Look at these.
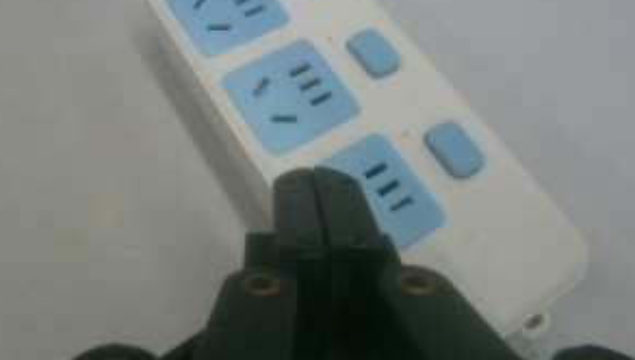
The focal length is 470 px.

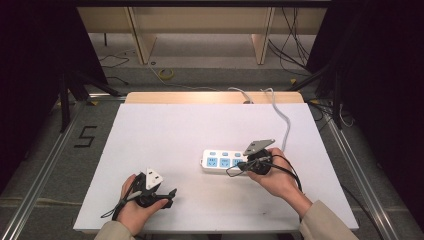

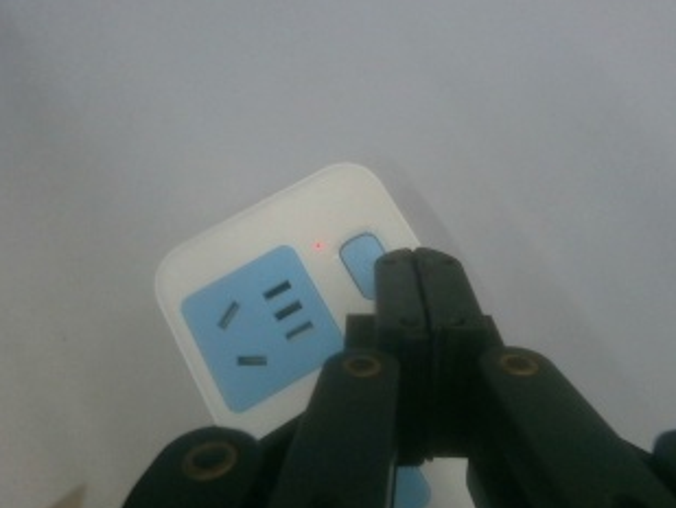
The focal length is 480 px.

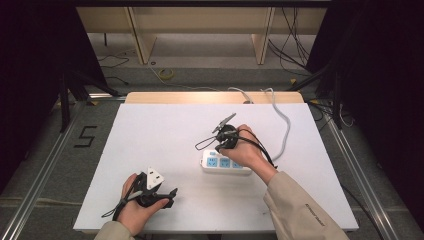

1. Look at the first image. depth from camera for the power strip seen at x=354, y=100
15.3 cm
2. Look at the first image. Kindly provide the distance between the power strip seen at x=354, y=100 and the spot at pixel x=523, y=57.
9.7 cm
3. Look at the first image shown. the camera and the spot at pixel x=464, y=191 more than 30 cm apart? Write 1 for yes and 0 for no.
0
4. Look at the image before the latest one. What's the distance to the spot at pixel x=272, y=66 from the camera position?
18.3 cm
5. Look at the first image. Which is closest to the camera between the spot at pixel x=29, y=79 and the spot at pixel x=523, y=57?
the spot at pixel x=29, y=79
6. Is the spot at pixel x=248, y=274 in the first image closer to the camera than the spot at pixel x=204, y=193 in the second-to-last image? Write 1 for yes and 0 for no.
1
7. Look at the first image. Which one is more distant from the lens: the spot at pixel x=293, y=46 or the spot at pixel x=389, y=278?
the spot at pixel x=293, y=46
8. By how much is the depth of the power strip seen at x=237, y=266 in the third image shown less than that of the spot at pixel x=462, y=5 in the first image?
8.1 cm
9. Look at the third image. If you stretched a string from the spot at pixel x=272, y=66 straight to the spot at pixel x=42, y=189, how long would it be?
9.3 cm
